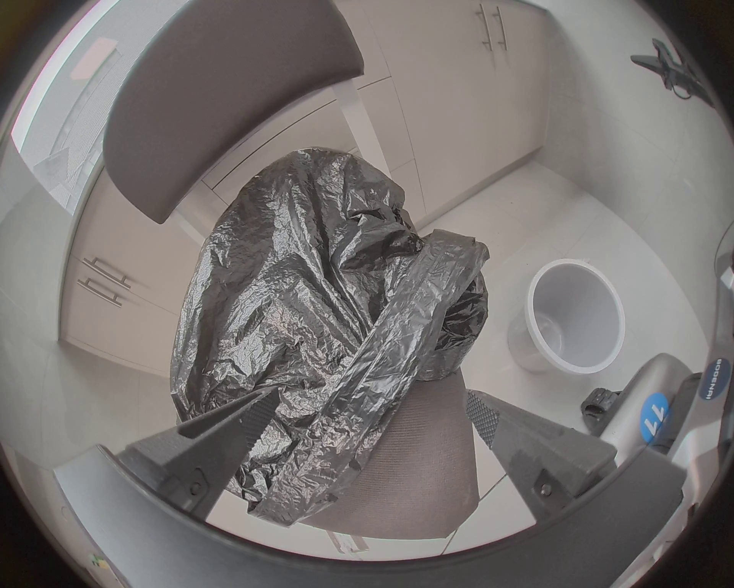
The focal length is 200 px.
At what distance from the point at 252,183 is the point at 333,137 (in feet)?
0.87

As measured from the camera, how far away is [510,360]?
0.47 meters

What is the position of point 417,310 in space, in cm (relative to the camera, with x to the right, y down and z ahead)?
(2.9, 0.9, 11.4)

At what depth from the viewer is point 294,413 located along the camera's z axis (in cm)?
11.9

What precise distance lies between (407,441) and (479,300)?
12.3cm

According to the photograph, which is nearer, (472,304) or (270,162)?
(472,304)

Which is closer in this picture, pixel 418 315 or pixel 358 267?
pixel 418 315

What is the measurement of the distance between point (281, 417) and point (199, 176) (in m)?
0.30

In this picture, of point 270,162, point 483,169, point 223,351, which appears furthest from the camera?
point 483,169

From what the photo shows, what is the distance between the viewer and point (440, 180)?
56.4 centimetres

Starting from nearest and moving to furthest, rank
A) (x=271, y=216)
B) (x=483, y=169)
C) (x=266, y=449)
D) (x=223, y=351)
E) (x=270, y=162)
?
(x=266, y=449) < (x=223, y=351) < (x=271, y=216) < (x=270, y=162) < (x=483, y=169)

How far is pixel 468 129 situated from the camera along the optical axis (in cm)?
45.0

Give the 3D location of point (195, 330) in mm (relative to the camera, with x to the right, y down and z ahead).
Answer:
(-131, 27, 121)

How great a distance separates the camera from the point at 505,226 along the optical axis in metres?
0.65

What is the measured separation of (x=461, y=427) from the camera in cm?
12.4

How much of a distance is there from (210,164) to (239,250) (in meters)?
0.14

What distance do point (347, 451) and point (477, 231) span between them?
0.80m

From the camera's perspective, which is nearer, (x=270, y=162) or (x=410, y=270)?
(x=410, y=270)

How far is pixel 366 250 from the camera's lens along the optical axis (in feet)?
0.51

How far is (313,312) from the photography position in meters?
0.14

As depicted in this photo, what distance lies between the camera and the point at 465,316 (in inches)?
5.71

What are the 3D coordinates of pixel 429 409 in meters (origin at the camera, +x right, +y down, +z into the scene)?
(0.047, 0.086, 0.132)

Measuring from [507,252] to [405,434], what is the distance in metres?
0.71
